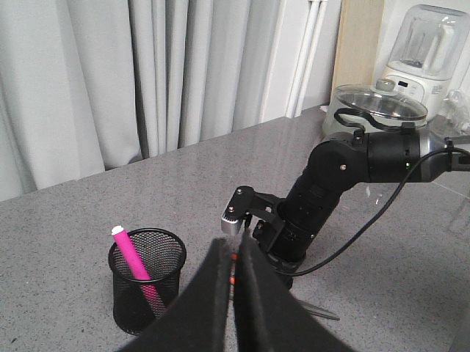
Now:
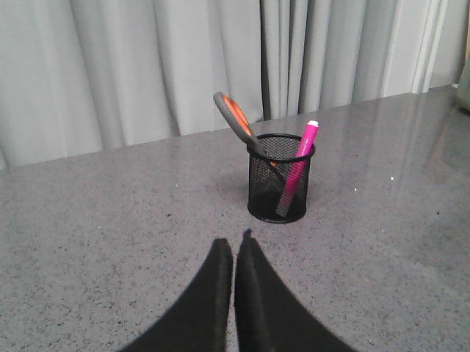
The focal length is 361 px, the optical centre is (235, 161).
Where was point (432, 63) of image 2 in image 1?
[305, 89]
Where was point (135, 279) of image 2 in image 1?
out of view
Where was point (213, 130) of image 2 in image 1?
[79, 179]
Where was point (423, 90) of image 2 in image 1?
[296, 114]
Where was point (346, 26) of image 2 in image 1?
[227, 58]
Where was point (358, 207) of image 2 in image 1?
hidden
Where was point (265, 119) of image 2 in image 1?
[143, 155]
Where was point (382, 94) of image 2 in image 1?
[261, 118]
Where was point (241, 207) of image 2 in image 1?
[106, 313]
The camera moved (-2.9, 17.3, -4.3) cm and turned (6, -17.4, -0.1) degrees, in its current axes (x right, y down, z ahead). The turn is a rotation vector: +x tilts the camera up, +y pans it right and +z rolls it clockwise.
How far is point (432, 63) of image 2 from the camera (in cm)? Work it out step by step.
Same point in image 1: (305, 89)
Lens distortion: small
Corrected for the turn = (305, 89) rotated by (-6, 17.4, 0.1) degrees = (428, 122)
Disparity in y = 122 - 63 = 59 px
Pixels from centre = 122 - 161 = -39 px
Depth = (focal length * move down - pixels from centre * move ahead) / disparity = (361 * 17.3 - (-39) * (-4.3)) / 59 = (6245.3 - 167.7) / 59 = 6077.6 / 59 = 103.0 cm
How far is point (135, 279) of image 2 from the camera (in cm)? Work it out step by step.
Same point in image 1: out of view, so can't triangulate
Depth by eye ~ 38.0 cm
